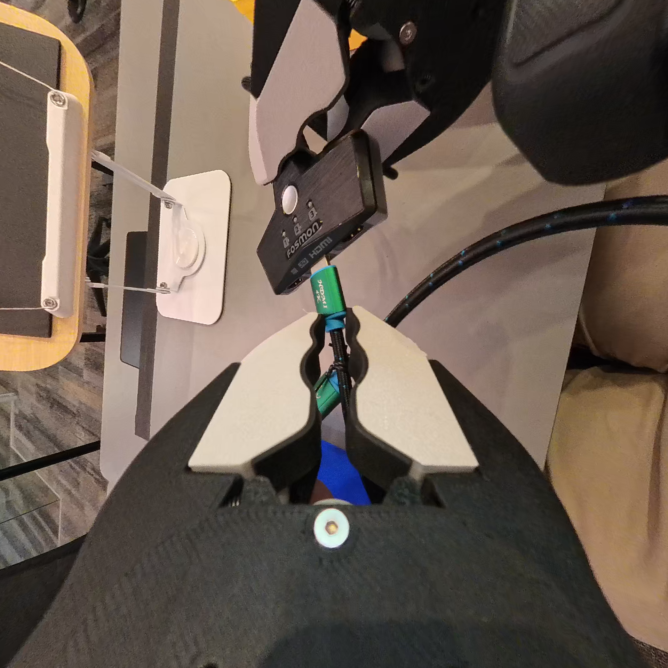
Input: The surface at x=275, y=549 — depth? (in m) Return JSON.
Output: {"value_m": 0.05}
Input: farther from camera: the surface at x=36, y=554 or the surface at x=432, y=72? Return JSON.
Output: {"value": "surface at x=36, y=554"}
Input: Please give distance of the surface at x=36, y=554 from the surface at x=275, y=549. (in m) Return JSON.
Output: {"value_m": 4.53}
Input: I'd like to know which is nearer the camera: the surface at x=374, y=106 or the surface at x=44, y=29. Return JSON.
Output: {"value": "surface at x=374, y=106"}
